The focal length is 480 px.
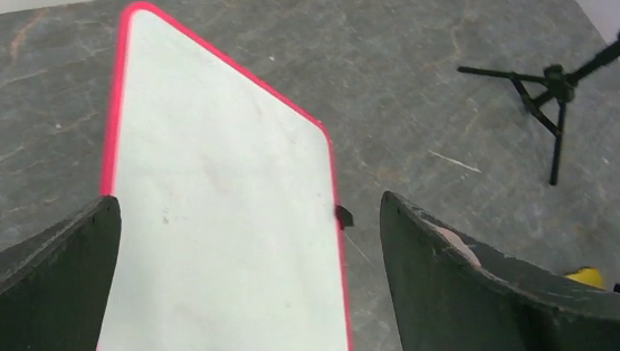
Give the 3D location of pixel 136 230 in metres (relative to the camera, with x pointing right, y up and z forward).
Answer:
(-0.100, -0.032, 0.269)

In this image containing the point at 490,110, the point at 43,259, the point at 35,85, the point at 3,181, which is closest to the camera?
the point at 43,259

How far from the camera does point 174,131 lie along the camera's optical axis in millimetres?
317

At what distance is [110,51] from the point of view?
1.663 feet

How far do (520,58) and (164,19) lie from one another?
0.550 metres

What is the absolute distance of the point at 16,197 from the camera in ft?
1.388

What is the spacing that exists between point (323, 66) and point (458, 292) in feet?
1.710

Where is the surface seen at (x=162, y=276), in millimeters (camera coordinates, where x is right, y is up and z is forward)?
(-87, -59, 278)

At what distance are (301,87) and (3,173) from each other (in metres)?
0.330

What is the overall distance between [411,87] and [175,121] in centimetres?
38.3

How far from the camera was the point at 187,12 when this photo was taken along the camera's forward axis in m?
0.558

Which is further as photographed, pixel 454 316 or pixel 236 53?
pixel 236 53

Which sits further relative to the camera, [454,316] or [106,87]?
[106,87]

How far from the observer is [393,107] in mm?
603

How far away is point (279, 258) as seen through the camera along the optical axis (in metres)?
0.392

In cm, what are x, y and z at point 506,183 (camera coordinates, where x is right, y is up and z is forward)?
(23.4, -0.9, 61.5)

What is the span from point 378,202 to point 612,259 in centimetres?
30.2

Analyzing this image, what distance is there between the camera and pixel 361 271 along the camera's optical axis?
512 millimetres

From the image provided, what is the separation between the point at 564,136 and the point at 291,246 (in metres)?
0.455

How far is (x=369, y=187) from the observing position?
0.552 metres

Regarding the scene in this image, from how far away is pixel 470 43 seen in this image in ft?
2.264

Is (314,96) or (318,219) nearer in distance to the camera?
(318,219)

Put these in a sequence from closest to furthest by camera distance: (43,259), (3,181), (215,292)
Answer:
(43,259)
(215,292)
(3,181)
